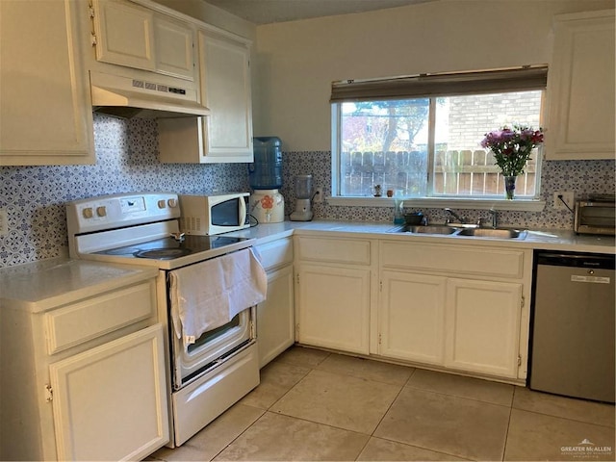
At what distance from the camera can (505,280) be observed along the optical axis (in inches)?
106

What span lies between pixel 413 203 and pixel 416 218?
5.6 inches

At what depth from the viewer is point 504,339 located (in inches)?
108

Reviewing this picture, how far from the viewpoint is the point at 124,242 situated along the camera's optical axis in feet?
8.34

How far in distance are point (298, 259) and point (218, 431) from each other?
124 centimetres

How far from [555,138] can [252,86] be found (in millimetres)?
2195

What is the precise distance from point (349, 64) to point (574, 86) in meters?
1.50

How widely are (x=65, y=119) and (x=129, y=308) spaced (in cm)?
83

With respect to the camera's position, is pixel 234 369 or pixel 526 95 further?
pixel 526 95

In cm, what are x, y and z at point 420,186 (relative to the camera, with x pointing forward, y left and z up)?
(347, -81, 32)

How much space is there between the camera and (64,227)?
2.34 meters

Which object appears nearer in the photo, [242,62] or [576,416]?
[576,416]

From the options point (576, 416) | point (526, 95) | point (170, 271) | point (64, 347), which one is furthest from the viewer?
point (526, 95)

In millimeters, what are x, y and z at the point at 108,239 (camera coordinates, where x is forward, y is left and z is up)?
(2451, 1024, -42)

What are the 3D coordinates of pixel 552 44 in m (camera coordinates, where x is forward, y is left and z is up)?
(2.83, -1.45, 1.10)

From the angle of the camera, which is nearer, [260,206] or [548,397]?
[548,397]

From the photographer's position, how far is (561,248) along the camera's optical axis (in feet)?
8.36

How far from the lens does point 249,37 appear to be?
12.0 feet

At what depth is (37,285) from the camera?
1.83 meters

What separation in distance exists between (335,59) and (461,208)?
4.67ft

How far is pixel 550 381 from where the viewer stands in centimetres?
267

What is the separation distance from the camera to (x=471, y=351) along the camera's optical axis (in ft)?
9.30

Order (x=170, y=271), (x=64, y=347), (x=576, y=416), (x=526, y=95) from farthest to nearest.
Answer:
(x=526, y=95), (x=576, y=416), (x=170, y=271), (x=64, y=347)
